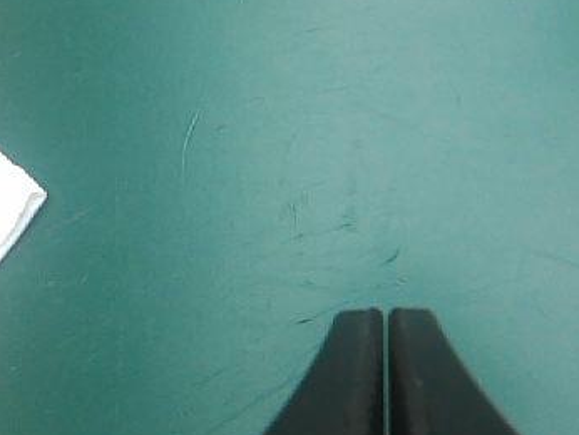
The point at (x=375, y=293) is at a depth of 34 cm.
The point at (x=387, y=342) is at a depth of 11 cm.
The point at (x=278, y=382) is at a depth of 34 cm.
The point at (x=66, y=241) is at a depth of 36 cm.
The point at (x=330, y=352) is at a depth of 10 cm.
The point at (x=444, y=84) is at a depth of 35 cm.
